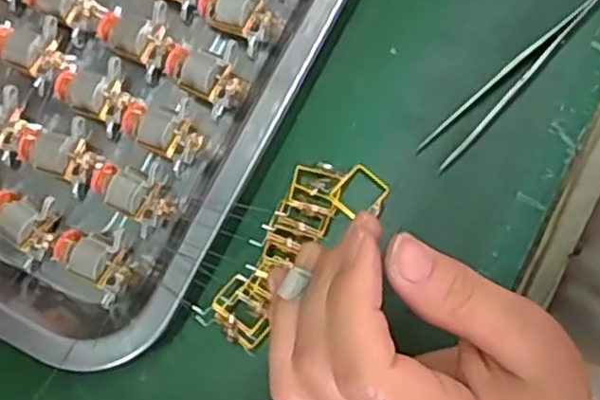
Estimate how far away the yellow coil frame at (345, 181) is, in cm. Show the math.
Edges: (339, 179), (381, 212)
True span ≈ 2.2 cm
Apparent span = √((381 − 339)² + (212 − 179)²) = 53 px
Focal length ≈ 710 px
Distance from the camera = focal length × true span / apparent span = 710 × 2.2 / 53 = 29.5 cm
